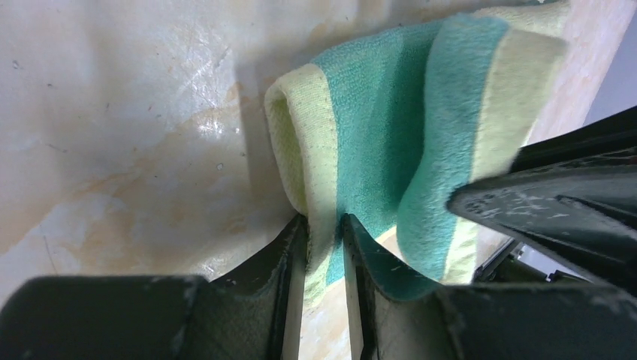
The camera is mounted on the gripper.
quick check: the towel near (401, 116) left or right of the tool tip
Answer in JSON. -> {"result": "right"}
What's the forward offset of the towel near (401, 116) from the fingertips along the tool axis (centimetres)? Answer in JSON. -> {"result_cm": 2.8}
